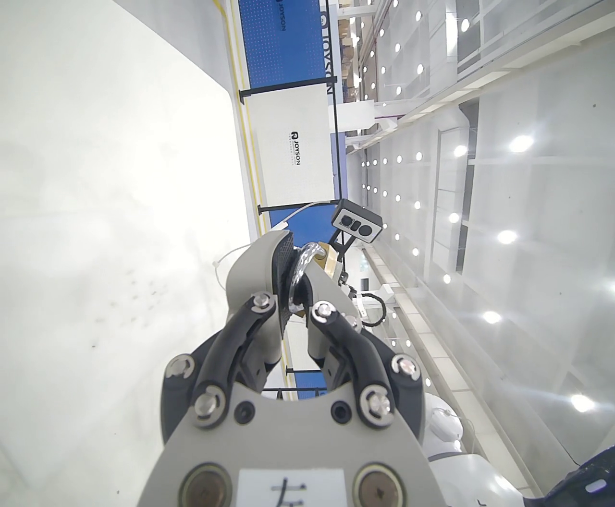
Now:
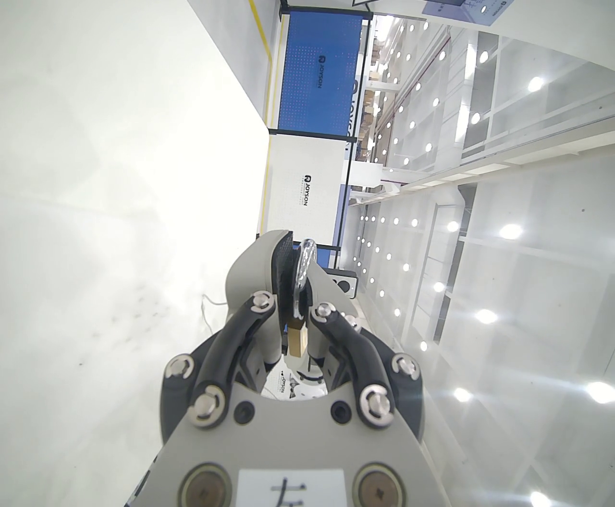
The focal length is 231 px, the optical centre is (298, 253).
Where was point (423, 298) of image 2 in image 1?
[439, 233]
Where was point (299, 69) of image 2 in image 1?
[258, 16]
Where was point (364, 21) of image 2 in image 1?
out of view
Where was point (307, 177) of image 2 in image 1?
[294, 134]
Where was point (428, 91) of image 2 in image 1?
[407, 6]
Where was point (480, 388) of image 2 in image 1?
[508, 307]
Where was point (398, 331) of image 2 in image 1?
[419, 270]
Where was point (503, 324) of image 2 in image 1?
[524, 241]
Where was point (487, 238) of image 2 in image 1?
[498, 156]
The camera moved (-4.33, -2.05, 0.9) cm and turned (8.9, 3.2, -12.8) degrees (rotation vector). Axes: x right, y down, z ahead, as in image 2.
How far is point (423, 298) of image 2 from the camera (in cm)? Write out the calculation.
Same point in image 1: (439, 233)
Lens distortion: small
Without the rotation = (439, 233) rotated by (-8.9, -3.2, 12.8) degrees = (420, 298)
Parallax in x = 420 - 423 = -3 px, too small to triangulate
Estimated depth: about 526.6 cm
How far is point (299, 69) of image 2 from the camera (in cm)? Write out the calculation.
Same point in image 1: (258, 16)
Lens distortion: too large to triangulate
Estimated depth: about 240.1 cm
